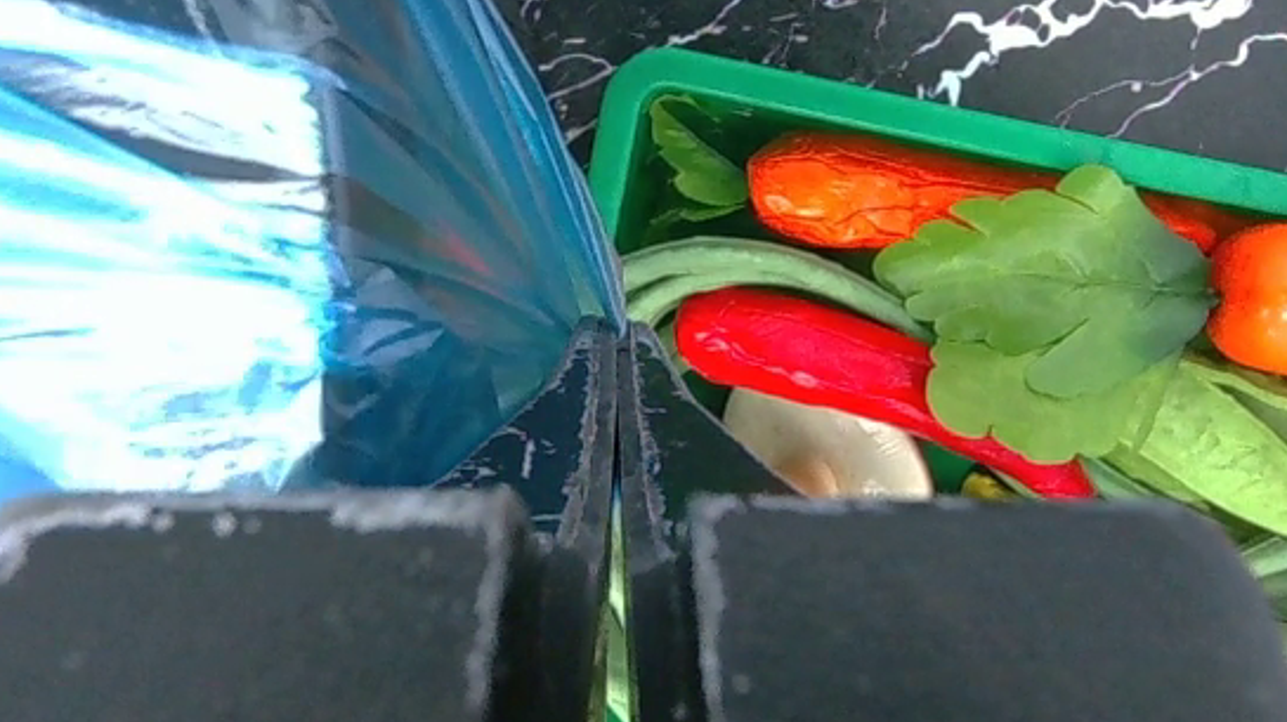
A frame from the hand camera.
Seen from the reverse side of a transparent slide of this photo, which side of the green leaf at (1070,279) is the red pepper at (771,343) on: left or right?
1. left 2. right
2. right
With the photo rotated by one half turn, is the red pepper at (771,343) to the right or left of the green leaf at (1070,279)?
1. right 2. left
1. right
